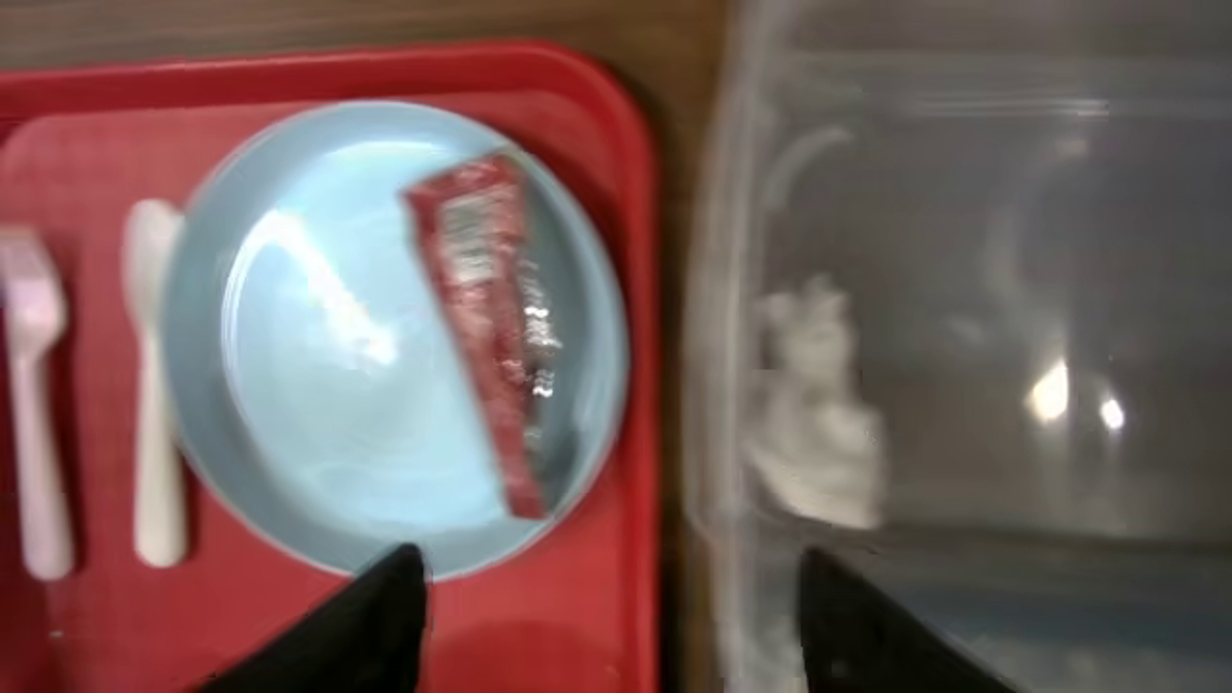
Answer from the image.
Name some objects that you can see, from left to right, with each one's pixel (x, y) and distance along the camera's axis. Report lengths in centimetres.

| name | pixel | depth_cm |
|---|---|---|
| white plastic spoon | [35, 305] | 26.3 |
| white plastic spoon | [153, 228] | 25.0 |
| light blue plate | [322, 393] | 25.7 |
| red snack wrapper | [470, 216] | 22.6 |
| red tray | [576, 611] | 26.1 |
| clear plastic bin | [1023, 212] | 22.7 |

